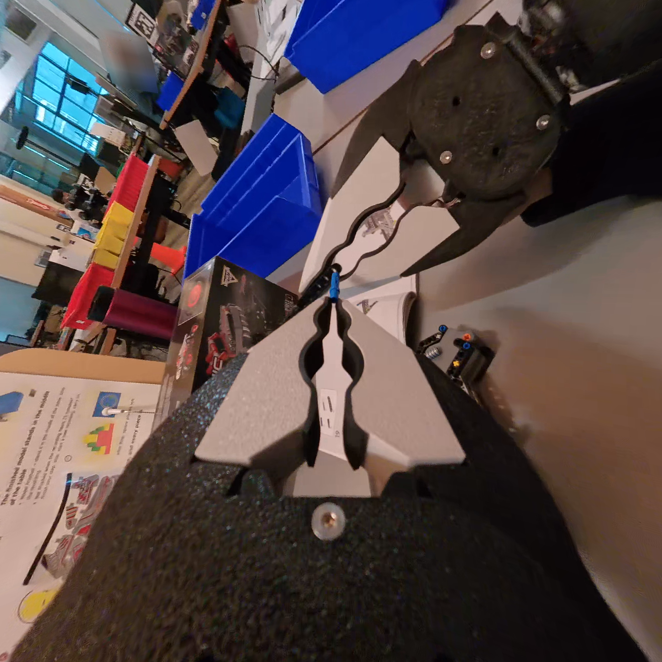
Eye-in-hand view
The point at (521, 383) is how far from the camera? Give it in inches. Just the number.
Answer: 8.7
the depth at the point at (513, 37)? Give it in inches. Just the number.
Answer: 4.7
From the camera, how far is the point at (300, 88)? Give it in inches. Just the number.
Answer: 27.2
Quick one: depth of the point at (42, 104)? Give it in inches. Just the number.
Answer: 192.2
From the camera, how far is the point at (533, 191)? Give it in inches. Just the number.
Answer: 6.6
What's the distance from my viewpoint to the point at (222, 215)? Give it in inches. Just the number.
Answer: 24.3
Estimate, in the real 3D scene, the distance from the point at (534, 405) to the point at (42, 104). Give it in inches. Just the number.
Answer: 318.5
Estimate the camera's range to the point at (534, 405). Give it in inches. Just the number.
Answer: 8.4
